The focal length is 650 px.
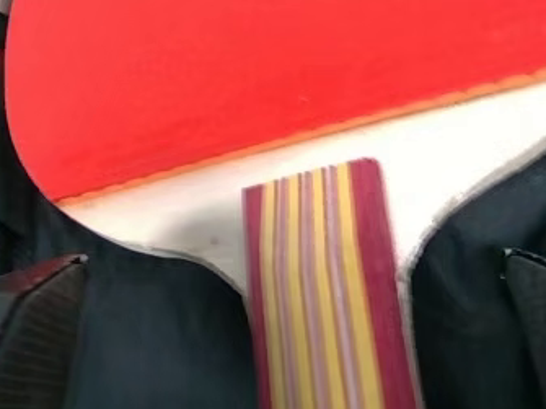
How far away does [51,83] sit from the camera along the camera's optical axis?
150 mm

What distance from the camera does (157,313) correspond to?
0.416ft

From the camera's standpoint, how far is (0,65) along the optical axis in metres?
0.168

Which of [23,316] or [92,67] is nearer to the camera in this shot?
[23,316]

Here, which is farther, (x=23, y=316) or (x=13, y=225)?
(x=13, y=225)

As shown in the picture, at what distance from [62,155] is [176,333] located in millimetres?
48

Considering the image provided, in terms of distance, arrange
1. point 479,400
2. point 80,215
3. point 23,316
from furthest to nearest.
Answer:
point 80,215 → point 479,400 → point 23,316

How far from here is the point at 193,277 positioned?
0.127 metres

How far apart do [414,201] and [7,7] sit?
0.128 m

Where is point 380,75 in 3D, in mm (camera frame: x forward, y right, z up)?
(121, 20, 24)

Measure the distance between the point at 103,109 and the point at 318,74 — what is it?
0.049 metres

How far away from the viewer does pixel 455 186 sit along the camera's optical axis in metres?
0.111

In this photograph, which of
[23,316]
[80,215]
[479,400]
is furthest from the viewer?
[80,215]

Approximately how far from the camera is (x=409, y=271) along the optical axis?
105mm

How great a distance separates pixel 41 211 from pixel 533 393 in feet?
0.348

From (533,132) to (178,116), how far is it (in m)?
0.067

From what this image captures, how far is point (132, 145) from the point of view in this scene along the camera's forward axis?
0.442ft

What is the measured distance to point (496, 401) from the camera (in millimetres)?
102

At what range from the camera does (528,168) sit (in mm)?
104

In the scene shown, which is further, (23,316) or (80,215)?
(80,215)

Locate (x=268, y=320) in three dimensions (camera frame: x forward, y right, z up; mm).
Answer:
(108, -1, -19)

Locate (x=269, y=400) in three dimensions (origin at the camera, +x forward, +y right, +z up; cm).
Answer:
(10.3, -0.1, -3.1)

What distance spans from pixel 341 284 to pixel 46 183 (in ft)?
0.233
